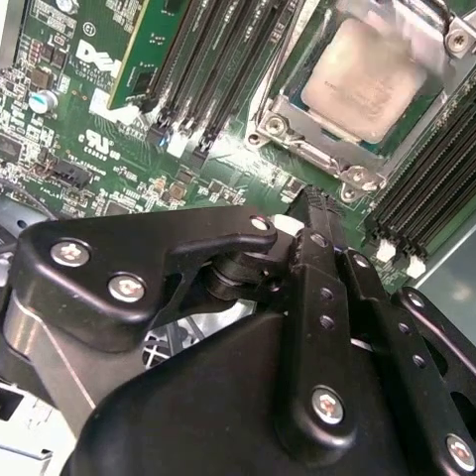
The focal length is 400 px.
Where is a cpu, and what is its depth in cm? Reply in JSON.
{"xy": [368, 83], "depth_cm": 16.6}
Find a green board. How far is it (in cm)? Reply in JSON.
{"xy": [80, 138], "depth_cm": 18.9}
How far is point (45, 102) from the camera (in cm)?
17.2
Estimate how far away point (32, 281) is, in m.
0.064
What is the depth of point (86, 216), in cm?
21.2
